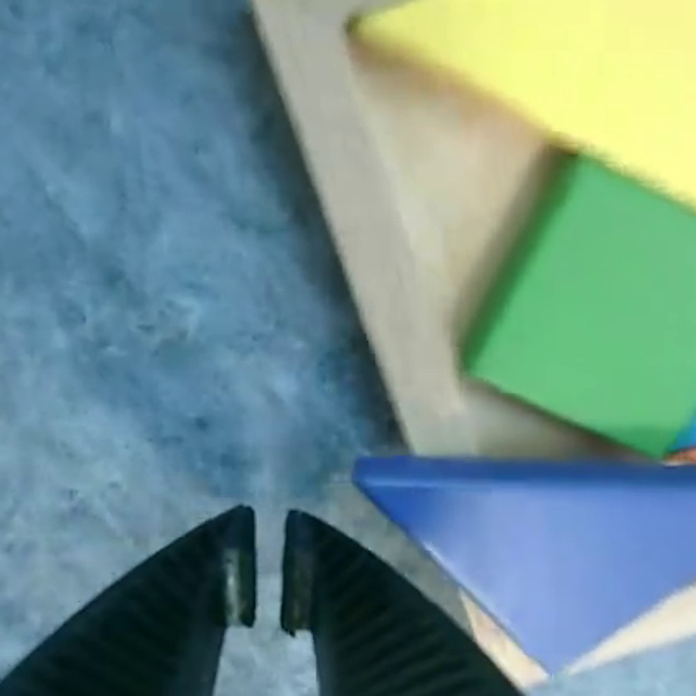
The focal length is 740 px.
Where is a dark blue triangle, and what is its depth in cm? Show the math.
Position in the image: (569, 549)
Edge pixels: (574, 661), (579, 464)
Apparent size = sqrt((579 - 574)^2 + (661 - 464)^2) = 197 px
True size ≈ 3.2 cm
Distance = focal length * true size / apparent size = 740 * 3.2 / 197 = 12.0 cm
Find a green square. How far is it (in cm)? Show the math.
Position in the image: (619, 315)
Edge pixels: (572, 419), (677, 203)
Apparent size = sqrt((677 - 572)^2 + (419 - 203)^2) = 240 px
True size ≈ 3.4 cm
Distance = focal length * true size / apparent size = 740 * 3.4 / 240 = 10.5 cm
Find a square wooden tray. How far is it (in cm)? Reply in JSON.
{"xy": [426, 172], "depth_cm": 10.9}
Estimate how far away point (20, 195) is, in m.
0.110
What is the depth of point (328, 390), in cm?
12.1
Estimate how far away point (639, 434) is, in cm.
11.3
